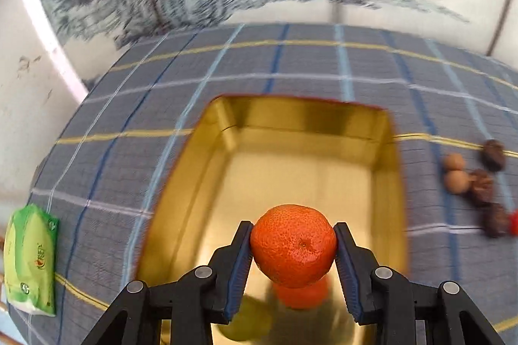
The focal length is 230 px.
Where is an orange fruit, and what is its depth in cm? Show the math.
Location: (292, 238)
Opposite edges: (263, 272), (324, 216)
Size in pixels = sqrt((324 - 263)**2 + (272 - 216)**2) = 83 px
Real size ~ 3.8 cm
Distance from the camera = focal length * real size / size in pixels = 230 * 3.8 / 83 = 10.5 cm
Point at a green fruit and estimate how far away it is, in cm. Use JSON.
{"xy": [252, 322], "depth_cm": 12.6}
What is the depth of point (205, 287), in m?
0.068
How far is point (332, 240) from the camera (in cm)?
10.2
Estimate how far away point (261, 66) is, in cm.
33.3
